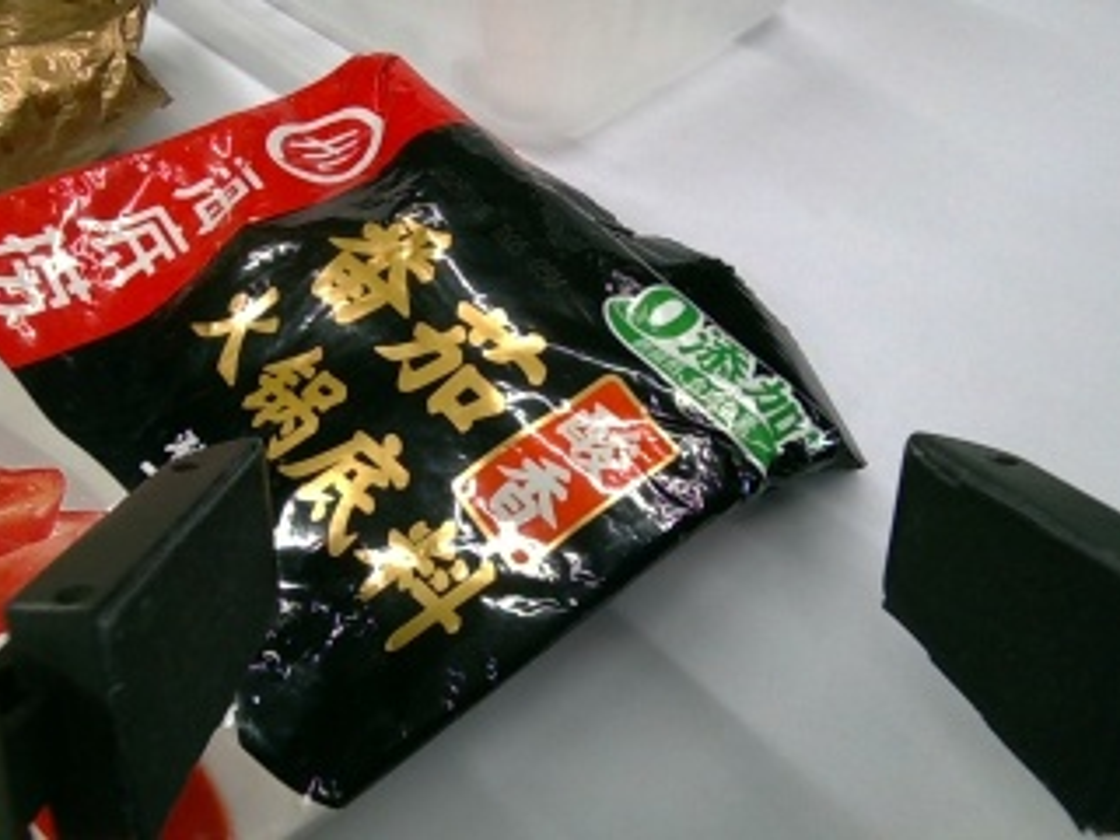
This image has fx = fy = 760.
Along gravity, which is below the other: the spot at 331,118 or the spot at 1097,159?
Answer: The spot at 1097,159
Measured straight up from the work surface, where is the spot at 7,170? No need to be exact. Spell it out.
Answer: Nineteen millimetres
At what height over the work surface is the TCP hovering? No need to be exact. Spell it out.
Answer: Thirty-six millimetres
